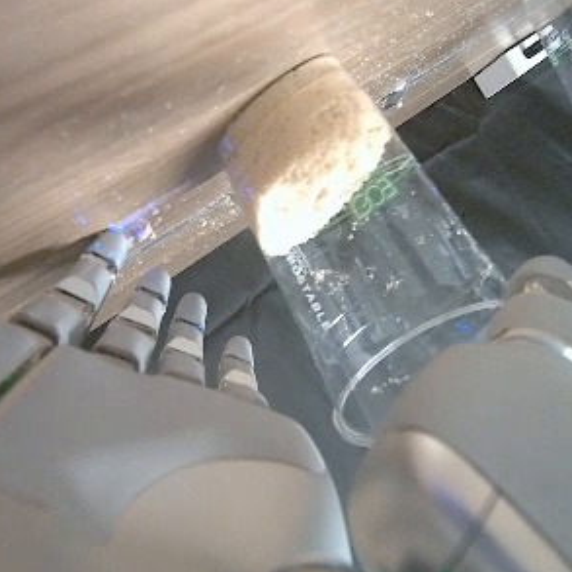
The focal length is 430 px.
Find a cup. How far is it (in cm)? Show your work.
Location: (393, 280)
Opposite edges: (283, 292), (430, 182)
Span in the image = sqrt((430 - 283)^2 + (292 - 182)^2) = 184 px
True span: about 7.0 cm
Distance = focal length * true span / span in the image = 430 * 7.0 / 184 = 16.4 cm
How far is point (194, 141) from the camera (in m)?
0.17
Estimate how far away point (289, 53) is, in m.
0.15
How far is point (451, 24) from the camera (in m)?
0.27
